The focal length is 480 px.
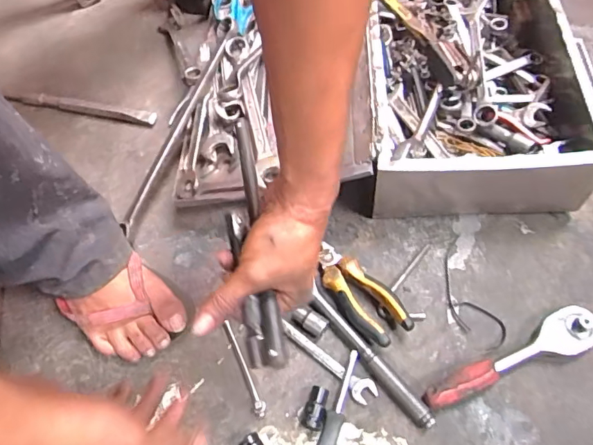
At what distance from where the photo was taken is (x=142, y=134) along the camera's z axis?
0.685 meters

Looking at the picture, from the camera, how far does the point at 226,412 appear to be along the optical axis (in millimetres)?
496

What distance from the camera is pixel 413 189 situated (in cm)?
61.3

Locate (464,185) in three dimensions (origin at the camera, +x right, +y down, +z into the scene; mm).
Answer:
(208, -46, 604)

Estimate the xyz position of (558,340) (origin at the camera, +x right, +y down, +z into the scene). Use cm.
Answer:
(27.5, 12.4, 51.3)

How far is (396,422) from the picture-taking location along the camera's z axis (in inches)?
19.38

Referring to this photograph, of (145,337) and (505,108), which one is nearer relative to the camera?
(145,337)

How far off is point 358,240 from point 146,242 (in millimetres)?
262

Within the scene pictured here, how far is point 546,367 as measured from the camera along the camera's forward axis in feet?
1.690

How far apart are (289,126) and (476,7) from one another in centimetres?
49.1

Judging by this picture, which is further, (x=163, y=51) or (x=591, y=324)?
(x=163, y=51)

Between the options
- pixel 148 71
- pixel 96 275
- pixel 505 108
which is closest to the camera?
pixel 96 275

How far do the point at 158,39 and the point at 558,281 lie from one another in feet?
2.222

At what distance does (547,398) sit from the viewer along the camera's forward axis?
1.650 ft

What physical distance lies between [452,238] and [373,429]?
0.241 meters

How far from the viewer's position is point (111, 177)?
0.647 m

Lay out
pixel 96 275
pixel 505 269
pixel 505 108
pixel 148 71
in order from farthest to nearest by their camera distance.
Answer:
pixel 148 71
pixel 505 108
pixel 505 269
pixel 96 275

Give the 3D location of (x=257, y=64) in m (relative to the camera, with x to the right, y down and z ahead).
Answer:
(-0.053, -0.213, 0.652)

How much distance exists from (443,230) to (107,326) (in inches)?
15.95

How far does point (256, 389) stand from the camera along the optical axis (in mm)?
509

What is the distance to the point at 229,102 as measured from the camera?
607 millimetres

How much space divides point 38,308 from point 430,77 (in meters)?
0.566

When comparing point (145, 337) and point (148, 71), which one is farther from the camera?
point (148, 71)
